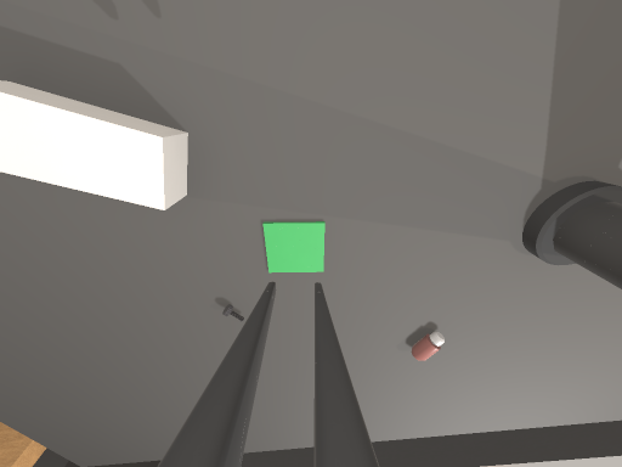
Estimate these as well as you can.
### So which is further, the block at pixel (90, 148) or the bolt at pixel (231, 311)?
the bolt

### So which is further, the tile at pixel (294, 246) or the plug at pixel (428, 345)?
the plug

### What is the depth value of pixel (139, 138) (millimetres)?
159 millimetres

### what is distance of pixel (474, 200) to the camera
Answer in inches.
8.9 inches

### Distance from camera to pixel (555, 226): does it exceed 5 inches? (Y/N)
Y

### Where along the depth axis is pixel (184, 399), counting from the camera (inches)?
15.9 inches

